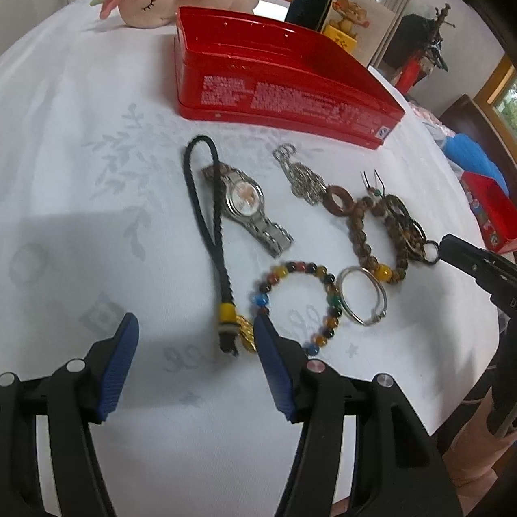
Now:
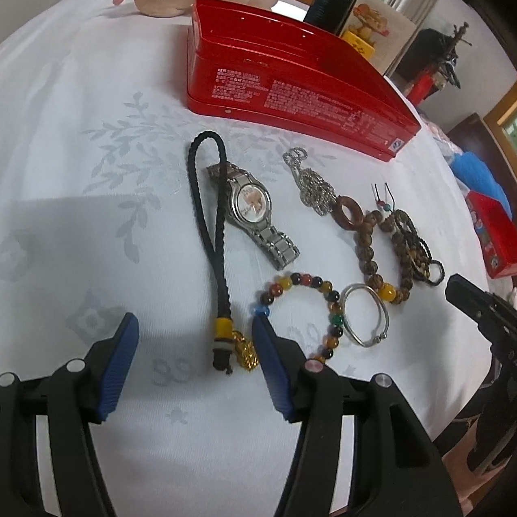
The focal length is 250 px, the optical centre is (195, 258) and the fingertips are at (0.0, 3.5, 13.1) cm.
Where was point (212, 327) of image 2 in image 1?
[216, 316]
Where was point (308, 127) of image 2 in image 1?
[295, 123]
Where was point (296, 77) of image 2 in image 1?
[279, 77]
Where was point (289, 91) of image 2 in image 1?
[273, 91]
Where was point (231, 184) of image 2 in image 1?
[225, 182]
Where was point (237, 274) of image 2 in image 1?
[236, 264]
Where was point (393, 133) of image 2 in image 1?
[378, 122]
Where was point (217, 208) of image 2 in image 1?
[214, 205]
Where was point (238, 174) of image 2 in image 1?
[231, 172]
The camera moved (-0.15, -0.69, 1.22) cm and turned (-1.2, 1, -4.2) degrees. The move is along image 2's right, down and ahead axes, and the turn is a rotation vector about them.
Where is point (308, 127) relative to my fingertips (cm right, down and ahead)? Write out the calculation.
Same point in image 1: (295, 123)
Lens distortion: too large to triangulate
Estimated depth ≈ 18.9 cm
Right of the camera ≈ 10.3 cm
Down from the camera ≈ -12.0 cm
From the fingertips = (right, down, depth) - fingertips = (10.3, -12.0, 18.9) - (0.0, 3.5, 13.1) = (10.3, -15.5, 5.8) cm
Between the fingers? no
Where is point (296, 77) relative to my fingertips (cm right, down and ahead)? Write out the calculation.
Same point in image 1: (279, 77)
Lens distortion: too large to triangulate
Estimated depth ≈ 14.0 cm
Right of the camera ≈ 7.6 cm
Down from the camera ≈ -13.6 cm
From the fingertips = (right, down, depth) - fingertips = (7.6, -13.6, 14.0) - (0.0, 3.5, 13.1) = (7.6, -17.1, 0.9) cm
Between the fingers? no
